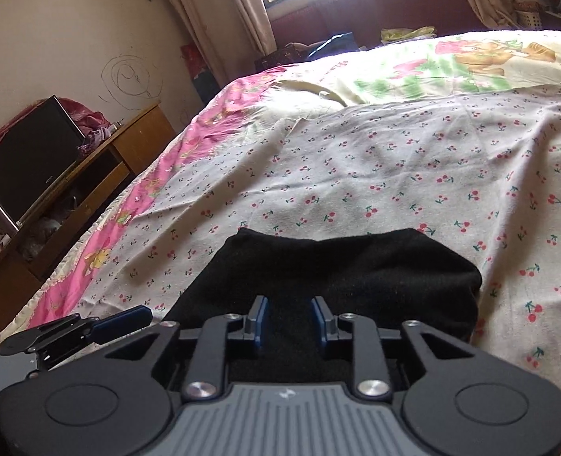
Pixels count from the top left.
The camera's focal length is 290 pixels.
<question>How much distance separates the camera from point 408,30?
(A) 19.5 feet
(B) 2.1 feet
(C) 9.3 feet
(D) 4.5 feet</question>
<answer>D</answer>
<question>Point 87,175 is it farther from camera than point 384,20?
(A) No
(B) Yes</question>
<answer>A</answer>
<question>Is point 368,338 more in the foreground than point 270,33?
(A) Yes
(B) No</question>
<answer>A</answer>
<question>I'm checking: point 207,146 further than 4 feet from the camera?
(A) No
(B) Yes</question>
<answer>A</answer>
<question>distance from camera to point 182,85?
(A) 6.8 feet
(B) 4.2 feet</question>
<answer>A</answer>
<question>Any idea how far point 408,30 is from point 182,85?
(A) 2.6 feet
(B) 5.6 feet</question>
<answer>B</answer>
